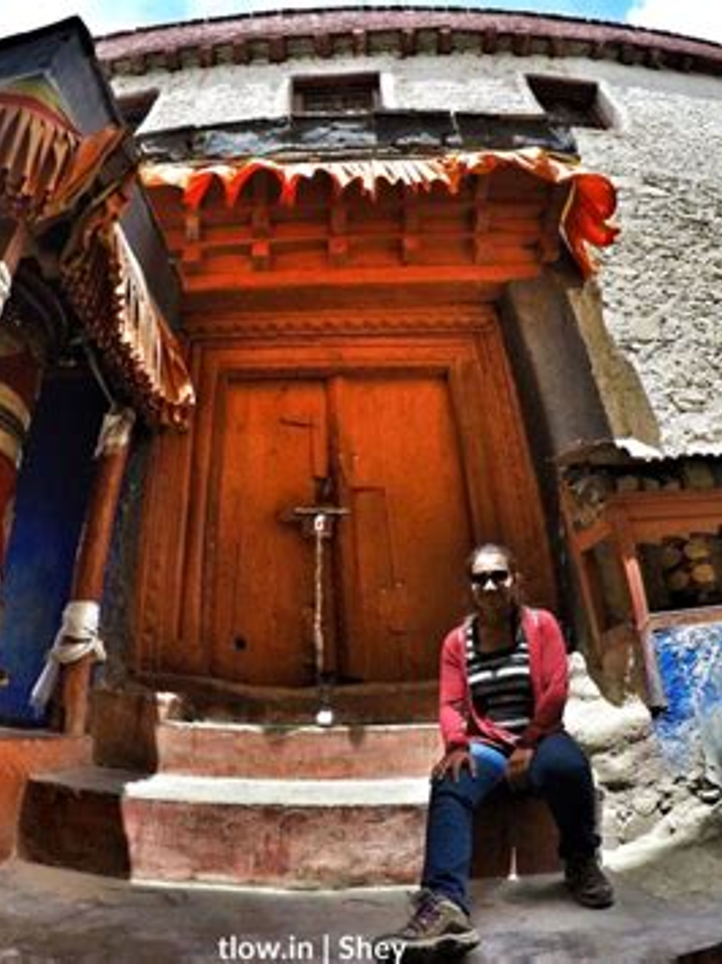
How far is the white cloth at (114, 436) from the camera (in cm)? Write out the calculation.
Opposite edges: (133, 411), (94, 457)
True span ≈ 36.5 cm
Span in the image = √((133 - 94)² + (457 - 411)²) = 60 px
Focal length ≈ 630 px
Depth = focal length × true span / span in the image = 630 × 36.5 / 60 = 383.2 cm
